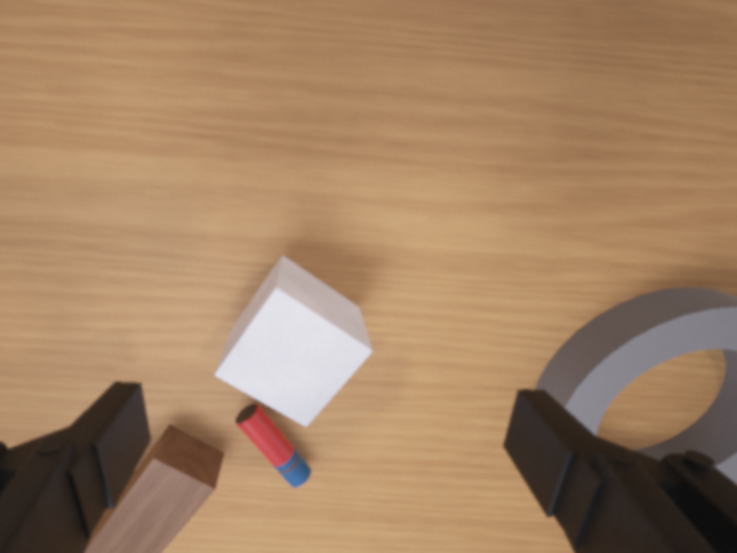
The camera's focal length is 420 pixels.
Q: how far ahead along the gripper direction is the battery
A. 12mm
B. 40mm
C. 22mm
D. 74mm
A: D.
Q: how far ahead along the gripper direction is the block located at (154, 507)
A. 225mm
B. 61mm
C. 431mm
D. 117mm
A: B.
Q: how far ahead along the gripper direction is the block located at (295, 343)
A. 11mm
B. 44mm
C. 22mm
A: B.
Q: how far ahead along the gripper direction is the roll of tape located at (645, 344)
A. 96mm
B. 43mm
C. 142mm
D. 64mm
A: D.
